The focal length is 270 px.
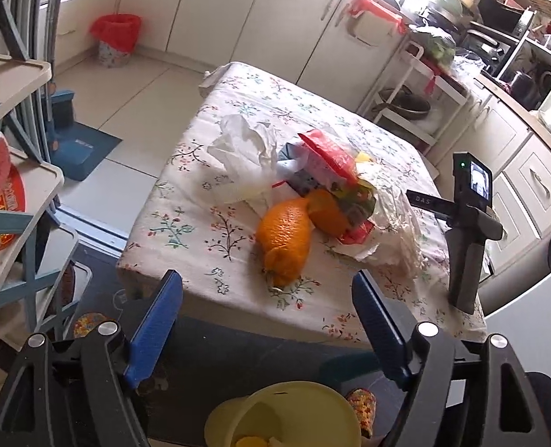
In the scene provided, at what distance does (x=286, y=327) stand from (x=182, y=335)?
1.424ft

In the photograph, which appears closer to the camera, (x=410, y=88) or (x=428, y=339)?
(x=428, y=339)

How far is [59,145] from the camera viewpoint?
23.51 inches

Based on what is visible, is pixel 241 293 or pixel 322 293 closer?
pixel 241 293

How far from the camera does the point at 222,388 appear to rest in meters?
0.52

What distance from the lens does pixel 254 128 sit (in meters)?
0.27

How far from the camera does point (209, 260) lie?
0.22 m

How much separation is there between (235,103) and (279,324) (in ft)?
1.09

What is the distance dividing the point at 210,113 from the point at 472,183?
375mm

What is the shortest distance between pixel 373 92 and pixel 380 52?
227mm

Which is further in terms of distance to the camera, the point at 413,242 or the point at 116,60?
the point at 116,60

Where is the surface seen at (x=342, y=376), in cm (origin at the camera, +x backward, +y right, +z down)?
(-56.1, 16.0, 36.6)

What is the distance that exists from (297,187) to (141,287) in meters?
0.20

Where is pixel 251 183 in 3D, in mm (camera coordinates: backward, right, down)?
(-277, -25, -41)

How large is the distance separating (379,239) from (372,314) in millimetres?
170

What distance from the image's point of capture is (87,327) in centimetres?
41.8

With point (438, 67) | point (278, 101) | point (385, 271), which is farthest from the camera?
point (438, 67)

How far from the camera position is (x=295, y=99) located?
19.45 inches

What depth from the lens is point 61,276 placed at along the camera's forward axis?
359 millimetres

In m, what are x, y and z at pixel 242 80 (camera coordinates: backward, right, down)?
(-0.448, -0.060, -0.262)

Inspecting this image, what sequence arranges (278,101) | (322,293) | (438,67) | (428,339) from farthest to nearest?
(438,67)
(278,101)
(322,293)
(428,339)

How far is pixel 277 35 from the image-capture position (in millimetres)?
1105

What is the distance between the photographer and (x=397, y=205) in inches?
10.62
